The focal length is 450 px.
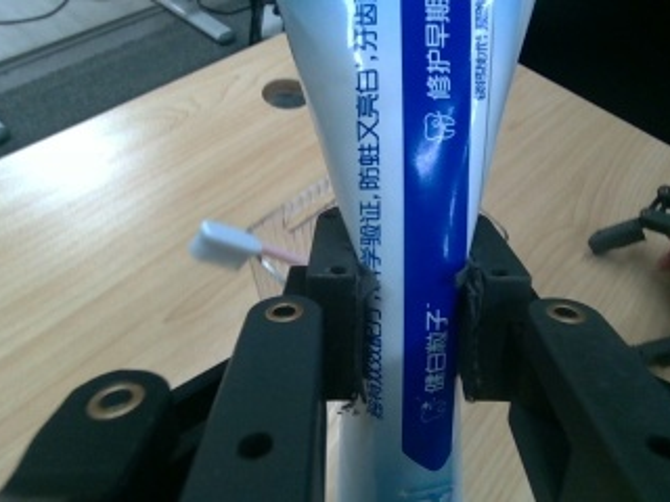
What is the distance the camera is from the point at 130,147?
0.398 metres

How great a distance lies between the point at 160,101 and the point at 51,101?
3.678 feet

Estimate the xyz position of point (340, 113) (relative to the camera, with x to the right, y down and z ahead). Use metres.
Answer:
(0.001, -0.025, 0.081)

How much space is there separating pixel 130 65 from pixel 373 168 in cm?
159.8

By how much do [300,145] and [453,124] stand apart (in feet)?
1.139

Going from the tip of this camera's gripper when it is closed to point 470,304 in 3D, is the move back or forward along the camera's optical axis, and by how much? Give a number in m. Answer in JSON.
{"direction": "back", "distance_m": 0.028}

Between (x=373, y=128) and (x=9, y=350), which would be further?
(x=9, y=350)

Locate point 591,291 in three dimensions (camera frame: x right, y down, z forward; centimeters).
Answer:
(20.4, 3.3, 34.5)

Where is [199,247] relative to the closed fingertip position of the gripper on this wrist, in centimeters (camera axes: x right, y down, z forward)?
(-7.2, -0.8, 7.2)

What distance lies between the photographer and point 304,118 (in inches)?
17.17

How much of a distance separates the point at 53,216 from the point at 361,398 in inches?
13.49

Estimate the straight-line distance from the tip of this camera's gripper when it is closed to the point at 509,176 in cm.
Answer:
34.2

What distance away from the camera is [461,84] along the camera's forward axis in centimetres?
7.7

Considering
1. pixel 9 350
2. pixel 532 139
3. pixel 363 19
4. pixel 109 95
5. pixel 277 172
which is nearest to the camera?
pixel 363 19

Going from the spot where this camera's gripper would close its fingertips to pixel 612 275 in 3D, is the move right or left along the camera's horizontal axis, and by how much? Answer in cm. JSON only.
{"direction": "right", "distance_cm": 20.9}

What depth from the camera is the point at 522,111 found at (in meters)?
0.470

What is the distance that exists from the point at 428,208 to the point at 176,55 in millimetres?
1621

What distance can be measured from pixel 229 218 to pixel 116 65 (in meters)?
1.336

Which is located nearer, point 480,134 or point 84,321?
point 480,134

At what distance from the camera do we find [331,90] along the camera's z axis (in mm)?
81

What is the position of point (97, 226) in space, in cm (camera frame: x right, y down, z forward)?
(-17.6, -1.8, 35.0)

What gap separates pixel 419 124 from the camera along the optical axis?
0.079 meters

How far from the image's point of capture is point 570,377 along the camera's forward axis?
0.059 m

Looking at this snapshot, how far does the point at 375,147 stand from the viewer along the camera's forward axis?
8.1cm

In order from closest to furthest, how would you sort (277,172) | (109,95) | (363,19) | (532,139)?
1. (363,19)
2. (277,172)
3. (532,139)
4. (109,95)

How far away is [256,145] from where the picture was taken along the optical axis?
411 mm

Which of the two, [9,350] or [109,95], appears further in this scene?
[109,95]
